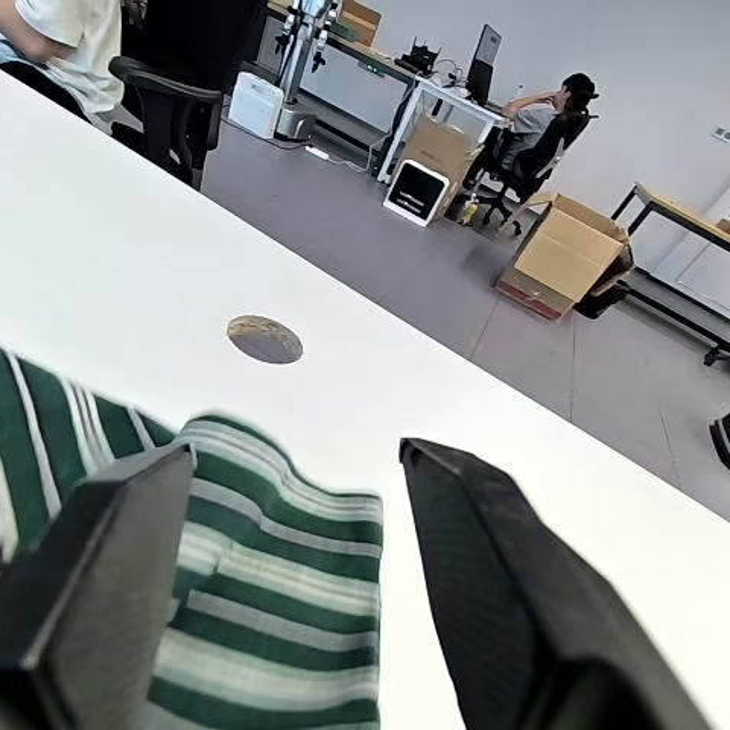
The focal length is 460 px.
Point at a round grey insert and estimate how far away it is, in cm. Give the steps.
Pixel: (265, 336)
Edge pixels: (230, 322), (300, 357)
Apparent size = √((300 - 230)² + (357 - 322)²) = 78 px
Actual size ≈ 5.1 cm
Depth = focal length × actual size / apparent size = 460 × 5.1 / 78 = 30.1 cm
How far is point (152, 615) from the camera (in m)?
0.08
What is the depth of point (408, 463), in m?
0.10
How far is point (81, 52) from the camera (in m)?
1.04
